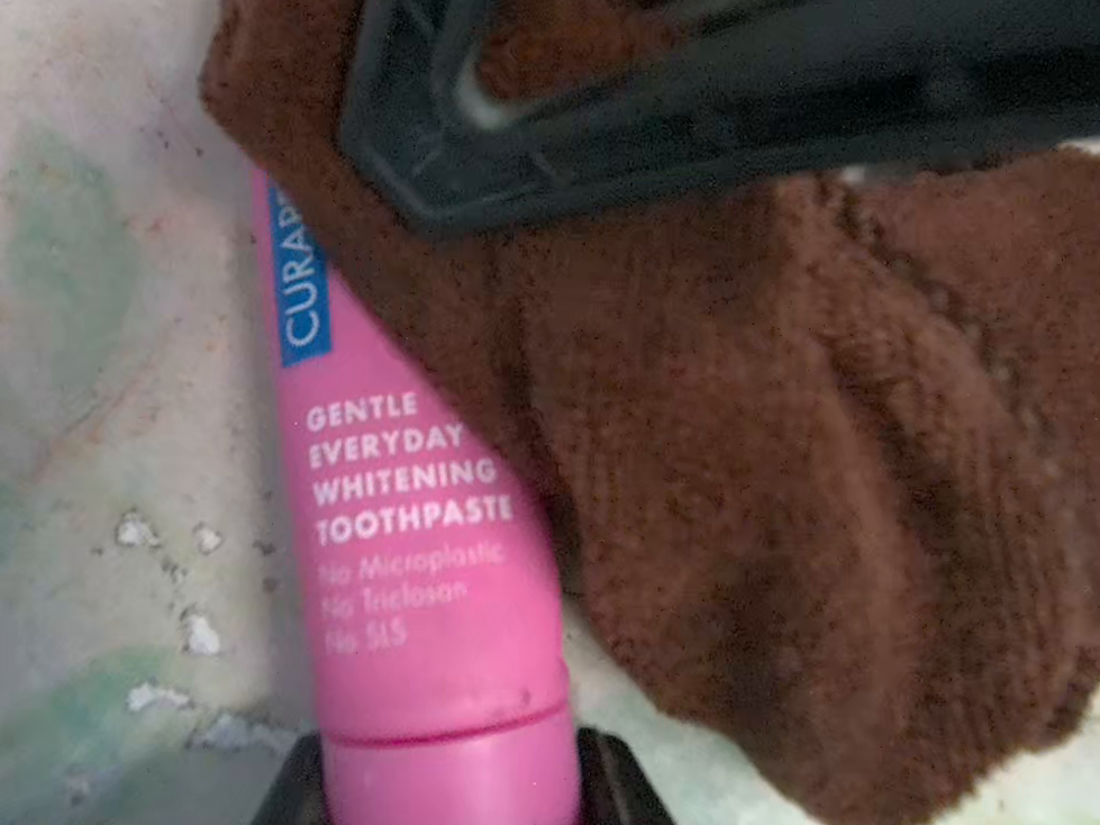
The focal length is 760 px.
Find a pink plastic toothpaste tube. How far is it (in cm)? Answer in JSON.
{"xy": [433, 626], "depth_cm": 7.8}
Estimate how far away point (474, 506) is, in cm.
8.2
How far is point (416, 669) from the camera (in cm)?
7.8
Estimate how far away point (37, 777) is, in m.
0.094
